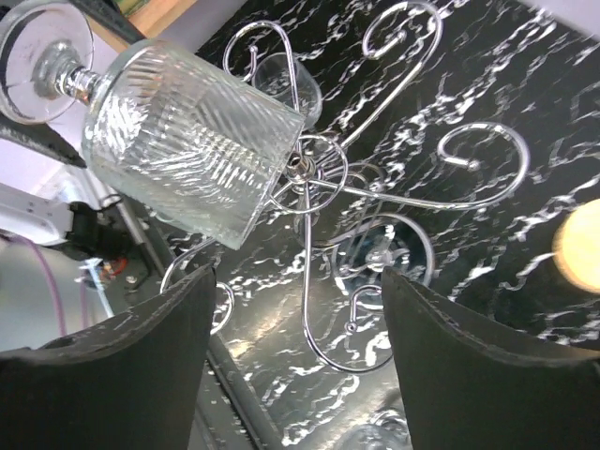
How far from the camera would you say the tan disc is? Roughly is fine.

0.42 m.

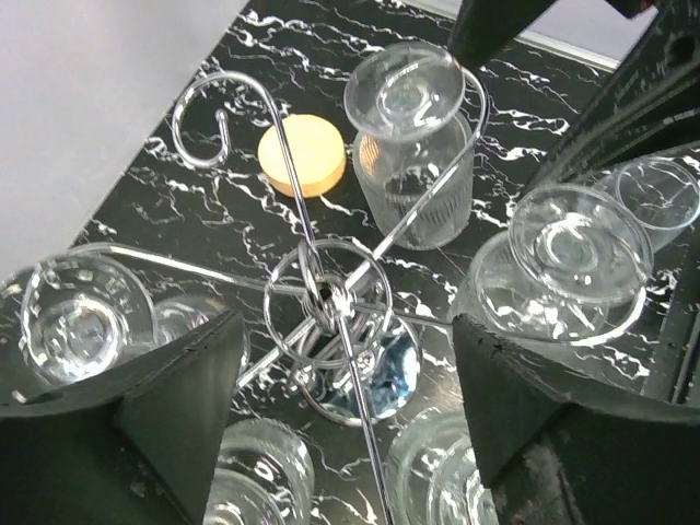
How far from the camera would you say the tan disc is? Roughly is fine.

0.54 m.

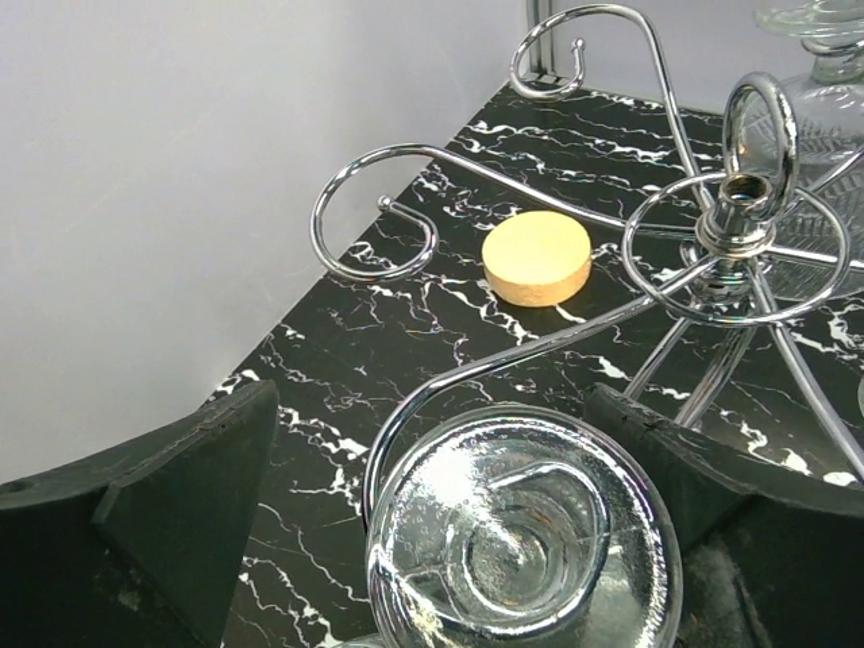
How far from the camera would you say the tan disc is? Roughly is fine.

0.53 m.

